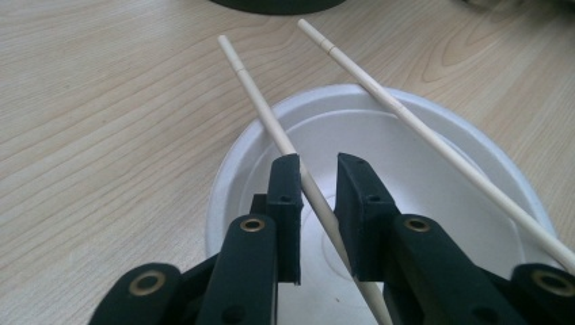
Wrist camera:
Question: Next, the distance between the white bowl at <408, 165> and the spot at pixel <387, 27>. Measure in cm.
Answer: About 14.8 cm

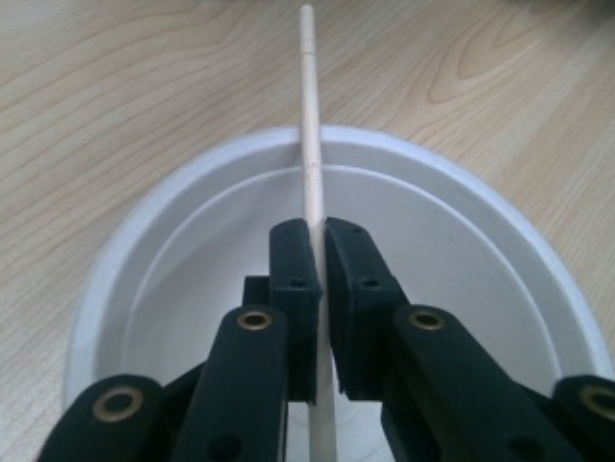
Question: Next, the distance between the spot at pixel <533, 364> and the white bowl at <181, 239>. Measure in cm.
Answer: About 10.3 cm

